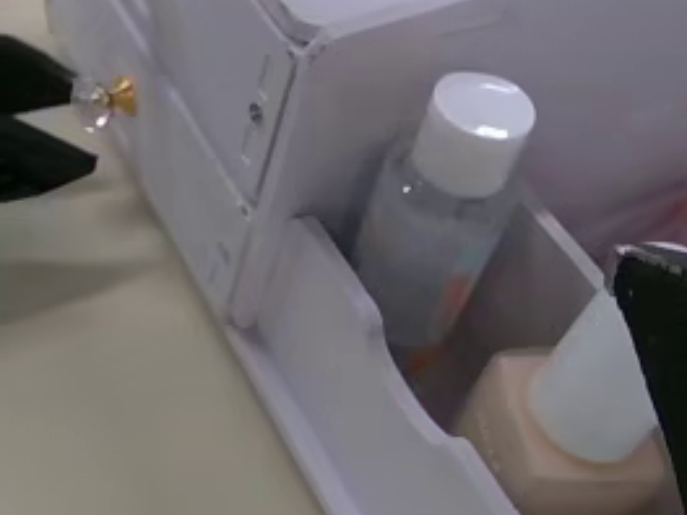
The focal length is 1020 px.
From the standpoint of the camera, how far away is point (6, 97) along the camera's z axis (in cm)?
31.1

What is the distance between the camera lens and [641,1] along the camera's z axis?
0.914 ft

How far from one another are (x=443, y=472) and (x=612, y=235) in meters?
0.149

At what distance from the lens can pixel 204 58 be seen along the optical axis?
0.876ft

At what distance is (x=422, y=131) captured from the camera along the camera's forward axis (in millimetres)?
242

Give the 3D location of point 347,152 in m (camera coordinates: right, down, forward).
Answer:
(0.000, -0.026, 0.256)

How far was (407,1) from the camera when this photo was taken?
0.237 metres

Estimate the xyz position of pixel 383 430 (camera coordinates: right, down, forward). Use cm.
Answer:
(0.9, 4.2, 25.6)

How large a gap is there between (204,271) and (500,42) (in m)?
0.105

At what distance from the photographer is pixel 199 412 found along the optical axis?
1.030ft

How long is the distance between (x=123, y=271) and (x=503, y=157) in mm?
148

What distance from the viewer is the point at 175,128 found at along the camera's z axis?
29.0 cm

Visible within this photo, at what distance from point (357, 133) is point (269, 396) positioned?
82 millimetres

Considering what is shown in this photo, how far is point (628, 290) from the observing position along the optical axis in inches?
4.28

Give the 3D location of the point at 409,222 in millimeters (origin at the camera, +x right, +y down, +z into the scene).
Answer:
(15, -9, 250)

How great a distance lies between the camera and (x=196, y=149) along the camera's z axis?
0.283 meters
